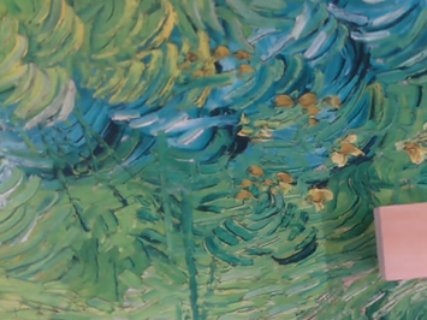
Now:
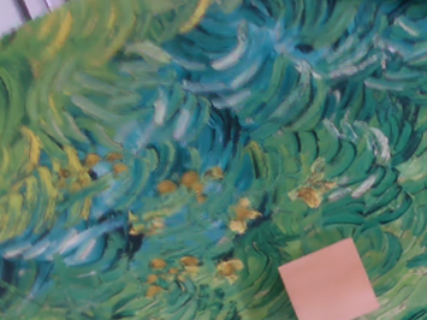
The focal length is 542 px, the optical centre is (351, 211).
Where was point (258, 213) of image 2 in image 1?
[361, 152]
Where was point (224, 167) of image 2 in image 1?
[342, 99]
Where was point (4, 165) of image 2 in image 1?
[135, 30]
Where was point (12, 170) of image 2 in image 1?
[142, 37]
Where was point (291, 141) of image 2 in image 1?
[413, 93]
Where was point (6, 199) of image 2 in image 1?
[128, 63]
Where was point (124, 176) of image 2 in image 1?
[247, 78]
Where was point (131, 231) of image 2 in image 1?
[239, 133]
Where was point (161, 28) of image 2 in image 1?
out of view
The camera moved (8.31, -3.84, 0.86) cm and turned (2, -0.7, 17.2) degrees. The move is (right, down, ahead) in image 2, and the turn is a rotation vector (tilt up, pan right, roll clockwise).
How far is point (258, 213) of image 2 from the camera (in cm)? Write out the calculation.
Same point in image 1: (361, 152)
Lens distortion: small
Corrected for the turn = (361, 152) rotated by (-2, 0.7, -17.2) degrees = (352, 169)
Parallax in x = 352 − 258 = 94 px
Pixels from centre = 352 − 351 = 1 px
Depth = (focal length × move right − pixels from centre × move ahead) ÷ parallax = (542 × 8.31 − 1 × 0.86) ÷ 94 = (4504.02 − 0.86) ÷ 94 = 4503.16 ÷ 94 = 47.9 cm
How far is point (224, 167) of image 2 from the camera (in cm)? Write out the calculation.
Same point in image 1: (342, 99)
Lens distortion: small
Corrected for the turn = (342, 99) rotated by (-2, 0.7, -17.2) degrees = (319, 125)
Parallax in x = 319 − 224 = 95 px
Pixels from centre = 319 − 351 = -32 px
Depth = (focal length × move right − pixels from centre × move ahead) ÷ parallax = (542 × 8.31 − (-32) × 0.86) ÷ 95 = (4504.02 − (-27.52)) ÷ 95 = 4531.54 ÷ 95 = 47.7 cm
